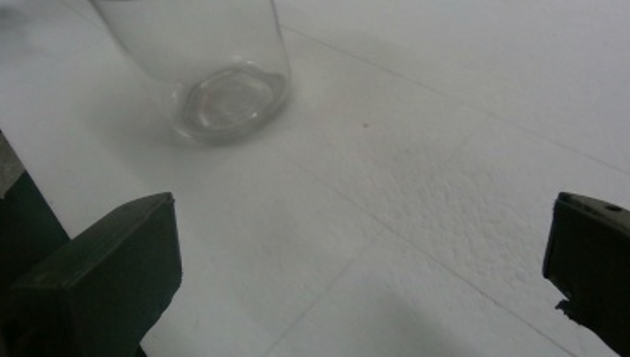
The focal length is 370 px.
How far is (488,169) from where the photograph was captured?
17.9 cm

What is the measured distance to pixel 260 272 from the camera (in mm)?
164

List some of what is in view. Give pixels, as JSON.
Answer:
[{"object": "jar", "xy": [214, 73]}]

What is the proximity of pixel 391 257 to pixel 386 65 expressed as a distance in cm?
13.7

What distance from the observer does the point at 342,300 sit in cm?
15.1

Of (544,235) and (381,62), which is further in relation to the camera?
(381,62)

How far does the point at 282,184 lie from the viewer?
19.4 cm

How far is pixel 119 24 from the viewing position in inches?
6.38

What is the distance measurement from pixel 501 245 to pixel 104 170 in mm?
219

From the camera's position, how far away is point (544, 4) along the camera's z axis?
10.19 inches

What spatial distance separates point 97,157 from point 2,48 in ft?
0.68

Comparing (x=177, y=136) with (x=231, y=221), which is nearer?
(x=231, y=221)

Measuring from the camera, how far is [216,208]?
0.626 ft

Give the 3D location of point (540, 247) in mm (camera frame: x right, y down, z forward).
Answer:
(96, 29, 152)

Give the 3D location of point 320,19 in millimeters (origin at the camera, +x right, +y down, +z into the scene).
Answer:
(4, -125, 291)

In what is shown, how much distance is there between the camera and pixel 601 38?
0.23 metres

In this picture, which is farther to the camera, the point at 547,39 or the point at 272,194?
the point at 547,39

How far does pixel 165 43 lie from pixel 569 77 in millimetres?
220
